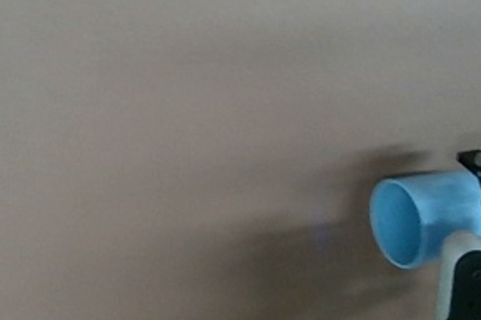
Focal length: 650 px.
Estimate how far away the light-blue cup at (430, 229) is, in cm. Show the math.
Real size ~ 6.7 cm
Edge pixels: (421, 176), (436, 258)
Size in pixels = sqrt((436 - 421)**2 + (258 - 176)**2) = 83 px
Distance from the camera = focal length * real size / size in pixels = 650 * 6.7 / 83 = 52.5 cm
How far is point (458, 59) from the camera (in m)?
0.564
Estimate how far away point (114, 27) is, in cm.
48.8
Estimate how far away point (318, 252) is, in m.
0.591
